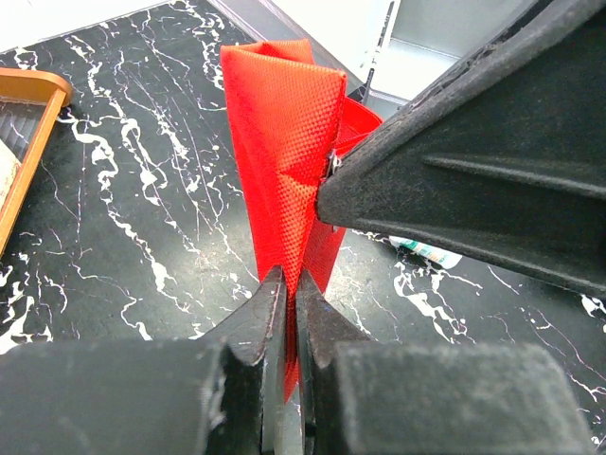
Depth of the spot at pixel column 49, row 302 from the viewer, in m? Roughly 0.321m
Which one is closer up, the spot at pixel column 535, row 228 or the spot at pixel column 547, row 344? The spot at pixel column 535, row 228
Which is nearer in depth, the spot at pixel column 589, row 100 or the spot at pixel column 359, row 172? The spot at pixel column 589, row 100
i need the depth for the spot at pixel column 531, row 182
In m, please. Roughly 0.084m
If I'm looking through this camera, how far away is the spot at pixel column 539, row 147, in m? Roughly 0.084m
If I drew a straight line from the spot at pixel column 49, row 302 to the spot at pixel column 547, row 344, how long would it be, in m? Roughly 0.460m
